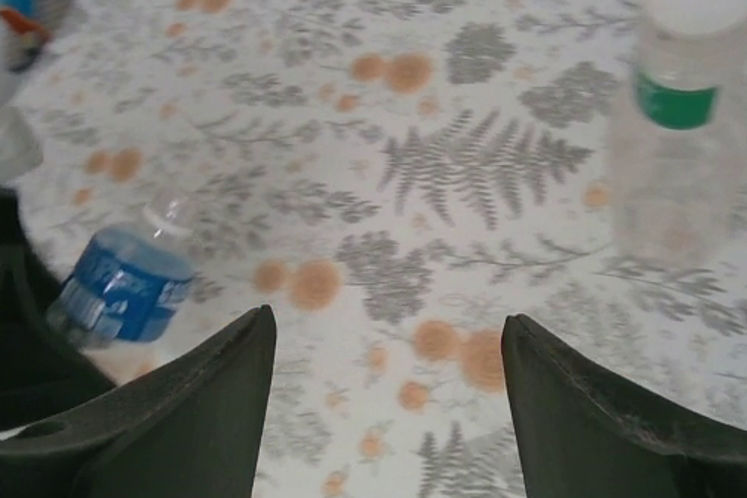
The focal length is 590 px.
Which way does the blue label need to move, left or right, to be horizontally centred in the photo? right
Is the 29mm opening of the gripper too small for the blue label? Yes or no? yes
